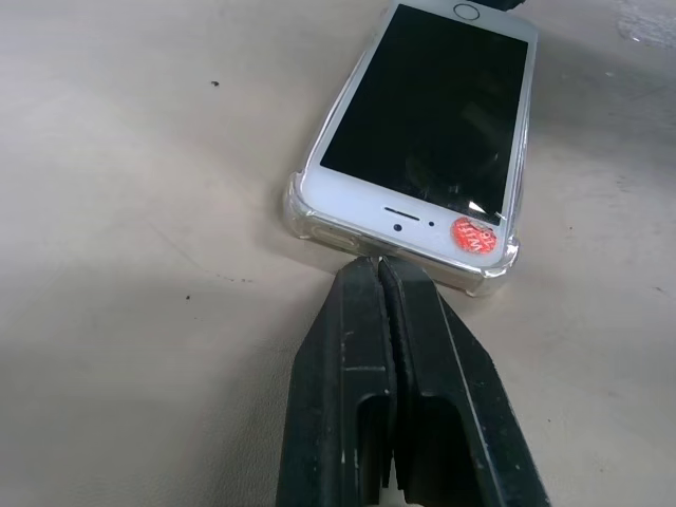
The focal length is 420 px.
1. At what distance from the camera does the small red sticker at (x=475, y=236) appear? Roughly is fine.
4in
